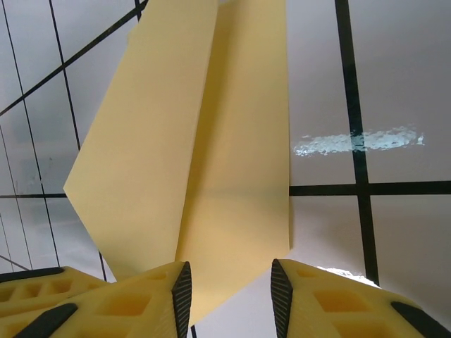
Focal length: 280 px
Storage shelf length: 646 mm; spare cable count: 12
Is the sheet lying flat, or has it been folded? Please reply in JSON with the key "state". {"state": "folded"}
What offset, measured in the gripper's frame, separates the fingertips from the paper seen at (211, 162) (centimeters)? 0.9 left; 1.8 up; 5.1 forward
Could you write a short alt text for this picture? A yellow two-fingered gripper hovers over a creased sheet of yellow paper on a light surface marked with black lines.
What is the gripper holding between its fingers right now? Nothing that I can see
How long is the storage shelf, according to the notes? The storage shelf is 646 mm long.
